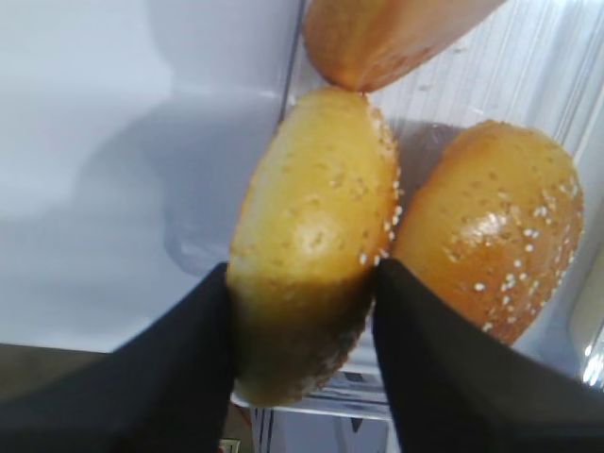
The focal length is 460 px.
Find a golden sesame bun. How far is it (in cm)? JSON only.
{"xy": [316, 198], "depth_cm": 9.7}
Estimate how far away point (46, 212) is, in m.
0.178
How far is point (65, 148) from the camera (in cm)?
17.1
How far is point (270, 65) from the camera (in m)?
0.166
